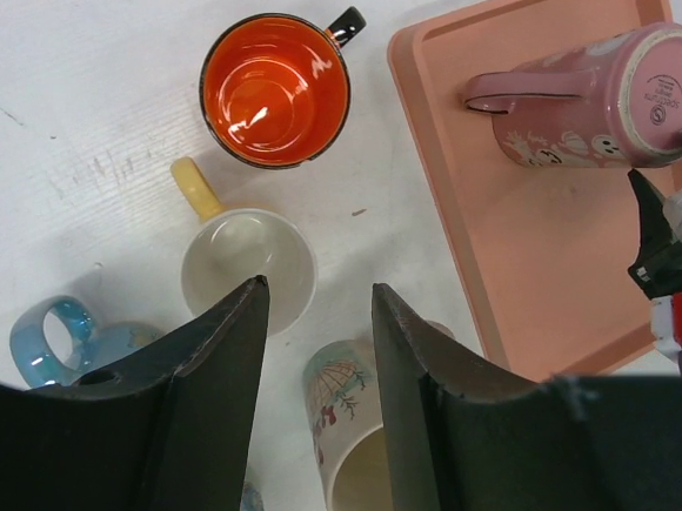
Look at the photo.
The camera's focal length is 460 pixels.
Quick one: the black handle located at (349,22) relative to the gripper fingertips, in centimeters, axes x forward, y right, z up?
(13.5, 1.6, 15.1)
